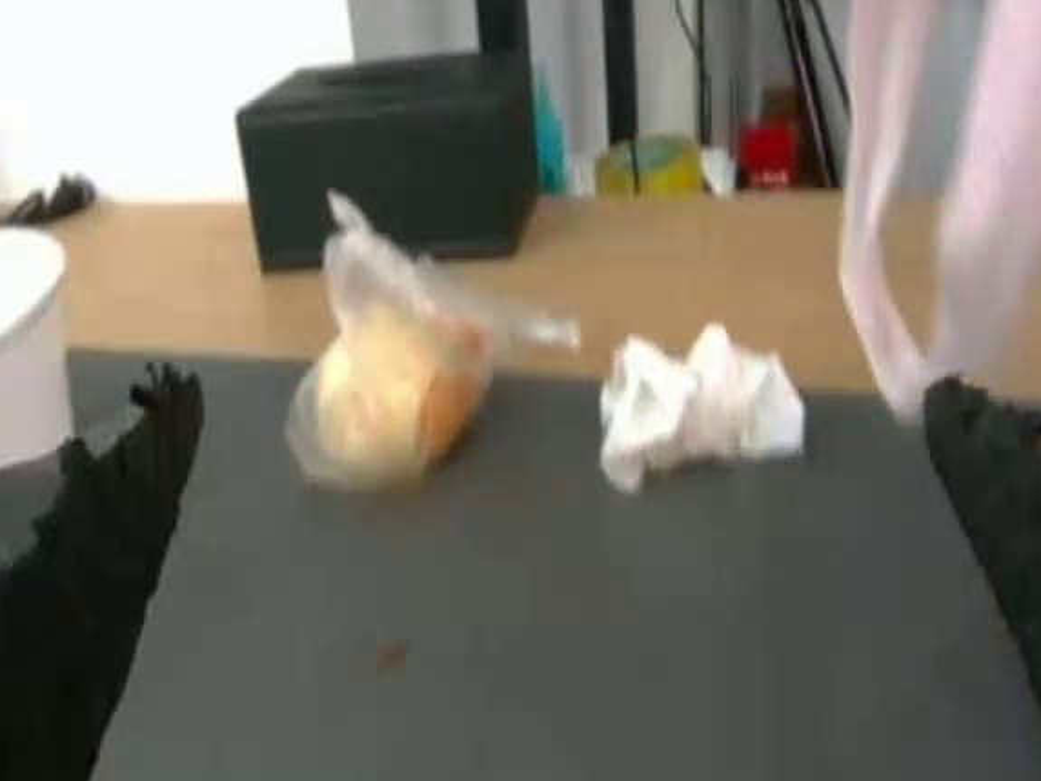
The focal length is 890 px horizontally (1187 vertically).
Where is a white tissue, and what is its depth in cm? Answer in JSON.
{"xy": [727, 403], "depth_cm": 41.1}
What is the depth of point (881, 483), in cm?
38.4
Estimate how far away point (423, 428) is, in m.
0.41
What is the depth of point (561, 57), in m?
1.18
